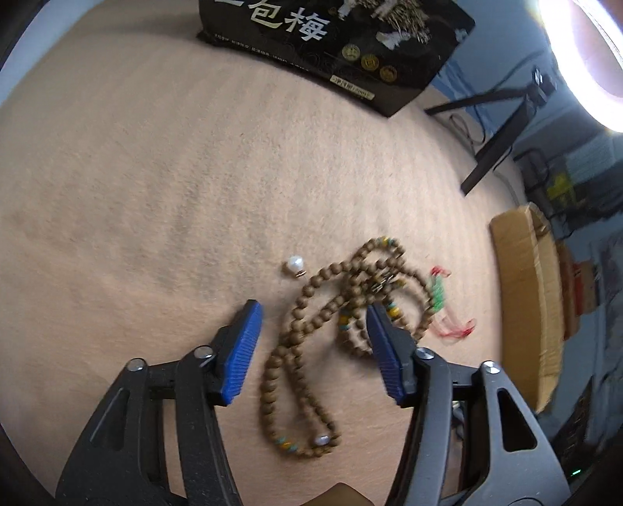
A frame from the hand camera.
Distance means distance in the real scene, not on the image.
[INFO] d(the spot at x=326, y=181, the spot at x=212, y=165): 76 mm
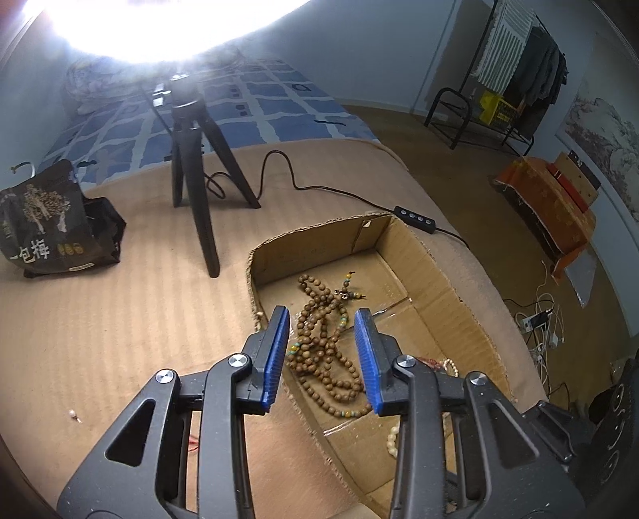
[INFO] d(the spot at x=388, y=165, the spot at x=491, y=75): 1641 mm
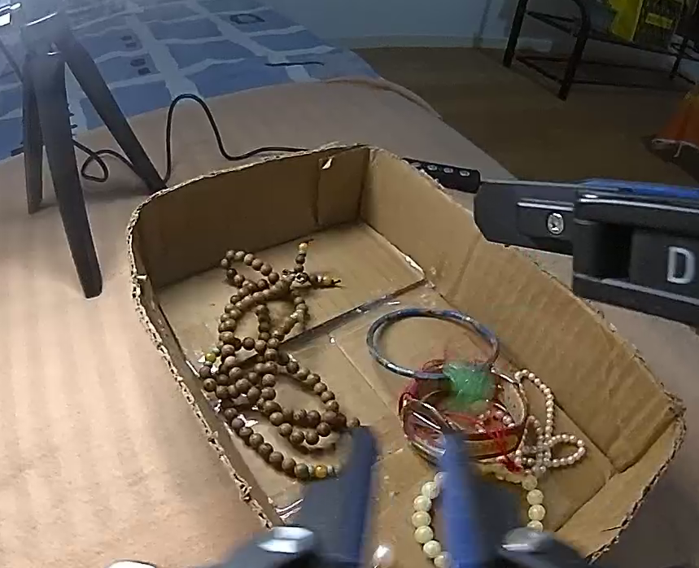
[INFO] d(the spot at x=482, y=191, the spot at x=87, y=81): 281 mm
